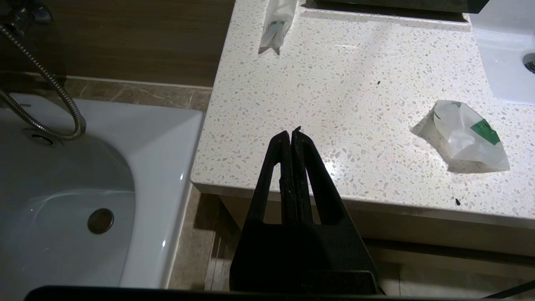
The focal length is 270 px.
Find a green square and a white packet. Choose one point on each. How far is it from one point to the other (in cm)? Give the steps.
Green square: pixel (482, 128), depth: about 26.5 cm
White packet: pixel (474, 143), depth: about 26.5 cm
Difference across the image: about 1.7 cm
Depth difference = 26.5 - 26.5 = 0.0 cm
Total distance = sqrt(difference across the image^2 + depth difference^2) = sqrt(1.7^2 + 0.0^2) = 1.7 cm
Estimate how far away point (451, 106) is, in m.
0.27
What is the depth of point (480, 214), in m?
0.25
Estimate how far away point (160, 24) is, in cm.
48.5
